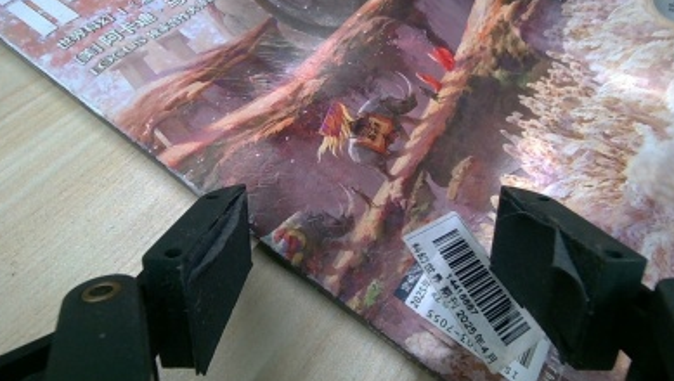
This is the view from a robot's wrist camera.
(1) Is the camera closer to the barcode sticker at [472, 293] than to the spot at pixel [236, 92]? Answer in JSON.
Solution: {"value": true}
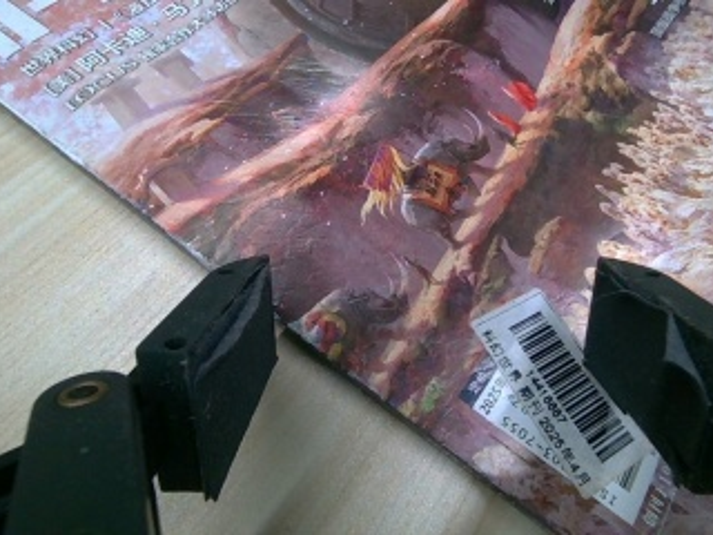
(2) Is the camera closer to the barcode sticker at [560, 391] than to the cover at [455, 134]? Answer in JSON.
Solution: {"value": true}
